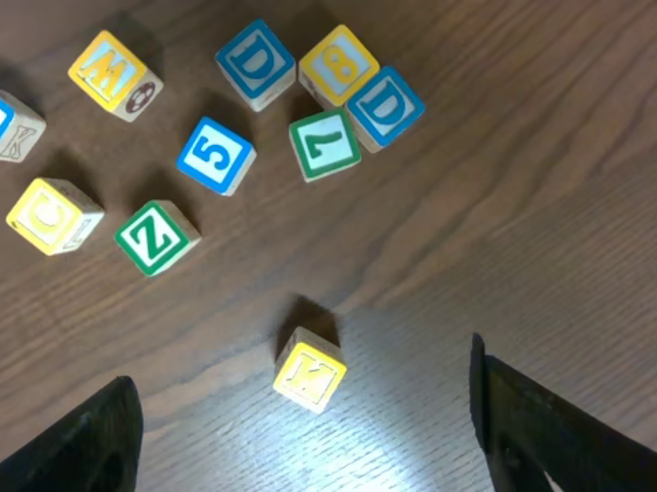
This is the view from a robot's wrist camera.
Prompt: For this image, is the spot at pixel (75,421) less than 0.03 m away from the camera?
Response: No.

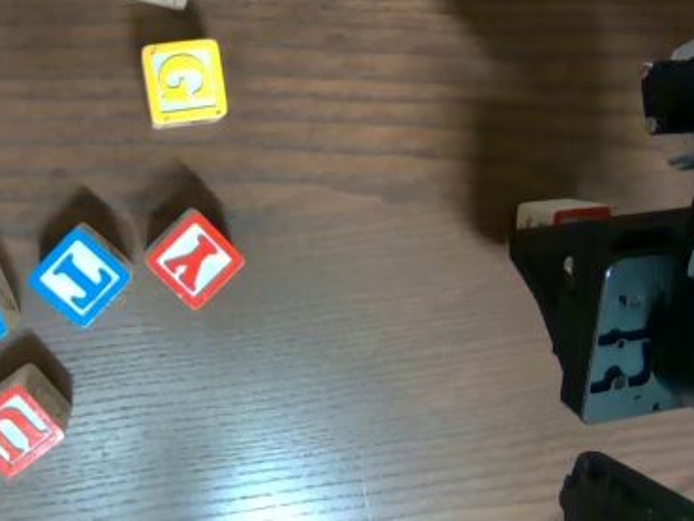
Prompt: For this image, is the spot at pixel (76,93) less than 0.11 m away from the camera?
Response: No.

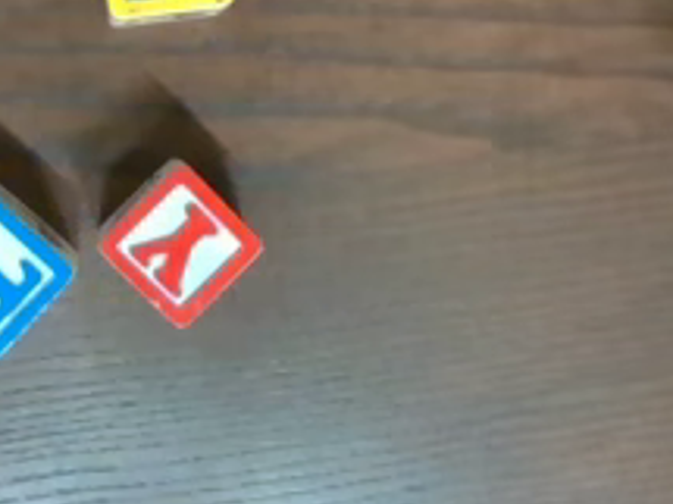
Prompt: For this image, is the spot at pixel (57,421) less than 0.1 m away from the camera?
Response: No.

